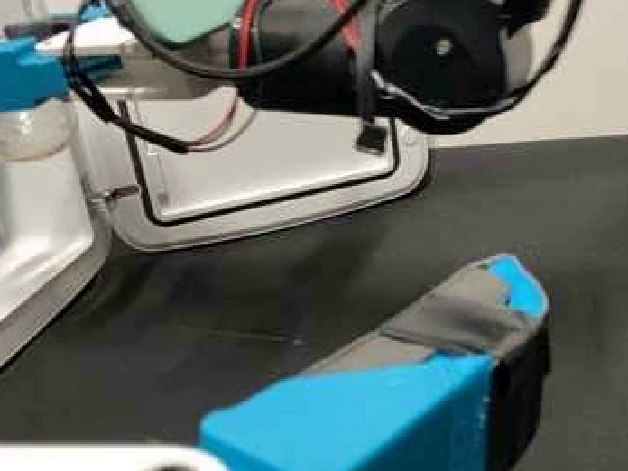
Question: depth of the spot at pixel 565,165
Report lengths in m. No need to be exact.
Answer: 0.68 m, roughly.

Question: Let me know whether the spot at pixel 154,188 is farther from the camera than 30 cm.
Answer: yep

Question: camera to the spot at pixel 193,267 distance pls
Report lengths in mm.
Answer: 617 mm or so.

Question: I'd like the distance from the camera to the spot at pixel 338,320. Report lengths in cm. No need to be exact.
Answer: 50 cm.

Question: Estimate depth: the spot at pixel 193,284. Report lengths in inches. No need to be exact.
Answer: It's roughly 23 in from the lens.

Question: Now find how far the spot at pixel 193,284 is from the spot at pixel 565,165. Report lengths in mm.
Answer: They're about 329 mm apart.

